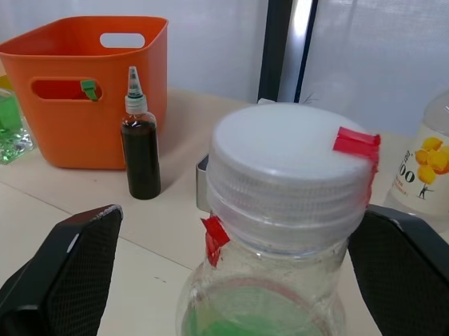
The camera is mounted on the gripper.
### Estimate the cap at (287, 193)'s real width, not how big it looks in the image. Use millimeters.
Best guess: 34 mm.

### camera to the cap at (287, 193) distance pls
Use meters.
Close to 0.060 m.

